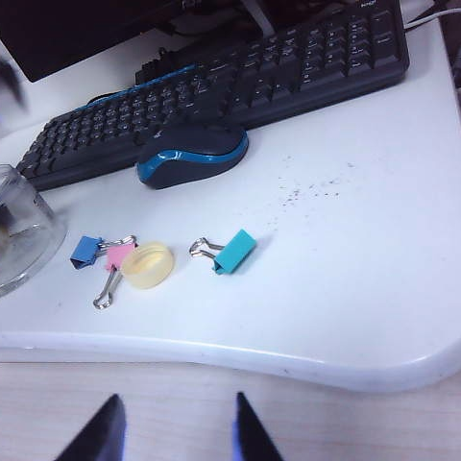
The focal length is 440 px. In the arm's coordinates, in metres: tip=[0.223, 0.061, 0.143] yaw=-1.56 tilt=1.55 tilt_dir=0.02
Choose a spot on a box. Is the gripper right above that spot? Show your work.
Box: at (26, 235)
Going straight down, the gripper lands: below the picture
Gap right in the picture ≈ -0.202 m
Gap up in the picture ≈ 0.249 m
Picture right, in the arm's axes = (cos(yaw), sin(yaw)) = (cos(-1.56), sin(-1.56)) = (0.011, -1.000)
Picture up, in the arm's axes = (-sin(yaw), cos(yaw)) = (1.000, 0.011)
Move = gap right · picture right + gap up · picture up = -0.202 · (0.011, -1.000) + 0.249 · (1.000, 0.011) = (0.247, 0.205) m
Goal = tip + move = (0.223, 0.061) + (0.247, 0.205) = (0.470, 0.266) m
Length of the move = √(0.247² + 0.205²) = 0.321 m
Lined up (within 0.02 m)? 0.321 ≥ 0.02, so no
